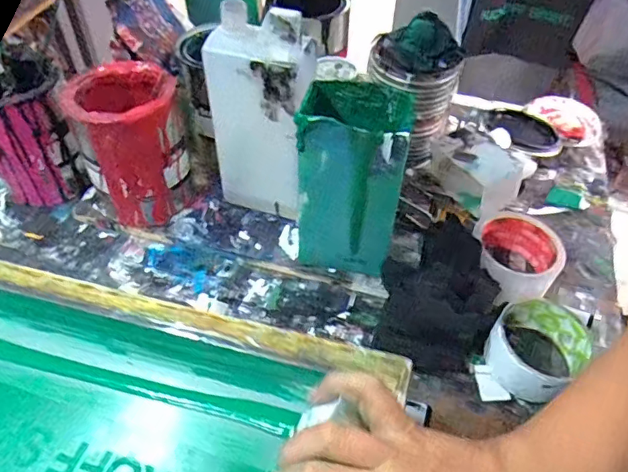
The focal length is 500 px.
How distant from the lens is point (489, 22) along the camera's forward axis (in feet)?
5.63

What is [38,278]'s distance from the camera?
47.0 centimetres

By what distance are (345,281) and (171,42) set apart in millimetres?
346

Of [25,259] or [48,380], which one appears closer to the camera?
[48,380]

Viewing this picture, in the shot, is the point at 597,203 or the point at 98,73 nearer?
the point at 98,73

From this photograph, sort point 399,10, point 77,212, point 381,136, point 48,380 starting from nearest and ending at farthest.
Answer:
point 381,136 < point 48,380 < point 77,212 < point 399,10

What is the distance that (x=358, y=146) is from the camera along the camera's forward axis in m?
0.40

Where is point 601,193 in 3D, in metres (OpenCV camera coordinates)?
(0.364, -0.053, 0.640)

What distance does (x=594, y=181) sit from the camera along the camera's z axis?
2.138 ft

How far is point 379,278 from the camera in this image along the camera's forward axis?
1.702 ft

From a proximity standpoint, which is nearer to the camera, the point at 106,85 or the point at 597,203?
the point at 106,85

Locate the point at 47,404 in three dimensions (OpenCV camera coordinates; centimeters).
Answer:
(-22.3, 14.1, 42.2)

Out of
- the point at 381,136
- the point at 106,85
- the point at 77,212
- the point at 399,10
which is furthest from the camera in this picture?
the point at 399,10

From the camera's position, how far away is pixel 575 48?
150.4 centimetres

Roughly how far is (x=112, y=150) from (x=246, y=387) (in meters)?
0.26

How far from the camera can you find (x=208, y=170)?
63.3 cm

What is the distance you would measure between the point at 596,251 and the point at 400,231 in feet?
0.74

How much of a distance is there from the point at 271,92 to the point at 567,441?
13.99 inches

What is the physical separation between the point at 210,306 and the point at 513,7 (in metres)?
1.56

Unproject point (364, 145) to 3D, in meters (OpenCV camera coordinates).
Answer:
(0.040, -0.072, 0.402)

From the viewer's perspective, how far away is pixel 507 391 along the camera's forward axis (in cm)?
45.6

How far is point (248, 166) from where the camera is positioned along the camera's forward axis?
0.55 meters

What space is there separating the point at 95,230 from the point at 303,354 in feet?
1.07
